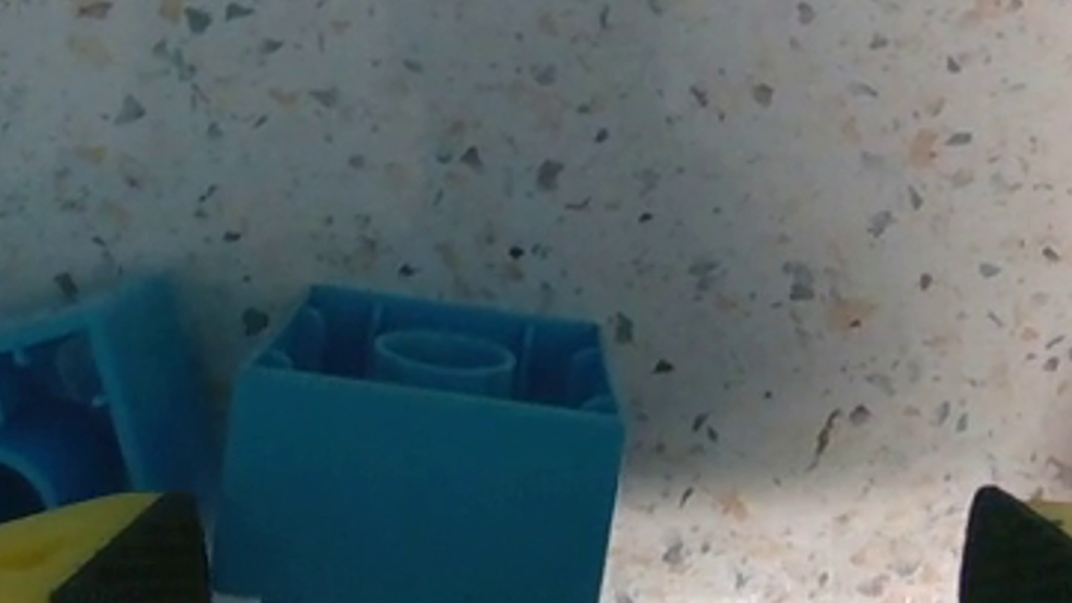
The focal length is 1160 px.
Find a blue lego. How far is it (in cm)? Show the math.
Pixel: (423, 447)
Endpoints: (228, 447), (613, 502)
Size in pixels = √((613 - 228)² + (502 - 447)²) = 389 px
Actual size ≈ 3.0 cm
Depth = focal length × actual size / size in pixels = 1160 × 3.0 / 389 = 8.9 cm
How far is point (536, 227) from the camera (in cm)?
12.3
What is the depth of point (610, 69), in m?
0.122
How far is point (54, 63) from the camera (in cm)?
12.0
